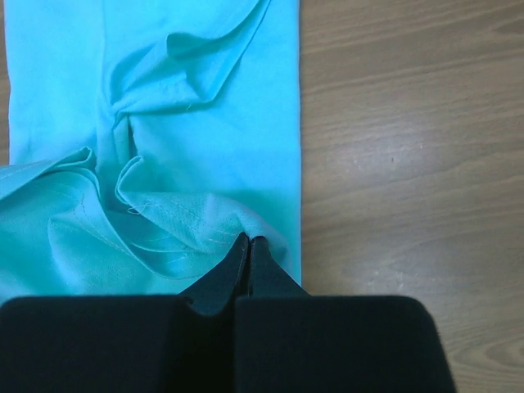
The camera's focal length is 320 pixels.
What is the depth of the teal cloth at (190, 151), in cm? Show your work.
Physical size ≈ 21.3 cm
Edge pixels: (10, 151), (300, 151)
Size in the image = 300 − 10 = 290 px
Depth = focal length × physical size / size in the image = 320 × 21.3 / 290 = 23.5 cm
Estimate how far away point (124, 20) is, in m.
0.224
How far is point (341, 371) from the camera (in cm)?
2.9
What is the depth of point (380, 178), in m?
0.217
